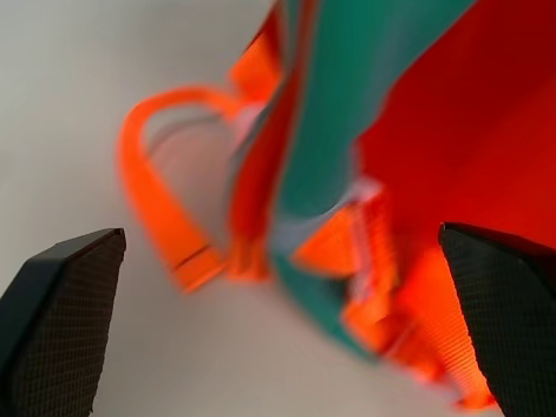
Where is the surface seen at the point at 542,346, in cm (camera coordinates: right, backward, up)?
(3.9, -7.2, -2.1)

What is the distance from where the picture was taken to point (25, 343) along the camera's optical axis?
5.8 cm

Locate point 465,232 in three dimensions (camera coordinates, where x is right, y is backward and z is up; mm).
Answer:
(38, -98, -5)

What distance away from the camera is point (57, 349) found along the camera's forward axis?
0.214 feet

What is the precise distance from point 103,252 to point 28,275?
0.060 feet

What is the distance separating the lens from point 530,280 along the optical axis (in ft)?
0.246

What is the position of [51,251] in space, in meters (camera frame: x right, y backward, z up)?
(-0.040, -0.080, -0.008)

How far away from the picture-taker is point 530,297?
7.5 cm

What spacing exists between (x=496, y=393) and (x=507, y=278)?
22 mm

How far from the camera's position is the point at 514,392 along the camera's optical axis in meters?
0.079

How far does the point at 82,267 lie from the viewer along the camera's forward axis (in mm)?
76

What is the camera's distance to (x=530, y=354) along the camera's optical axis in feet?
0.244

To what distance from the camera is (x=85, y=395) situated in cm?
7.6

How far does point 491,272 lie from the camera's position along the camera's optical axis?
0.086m
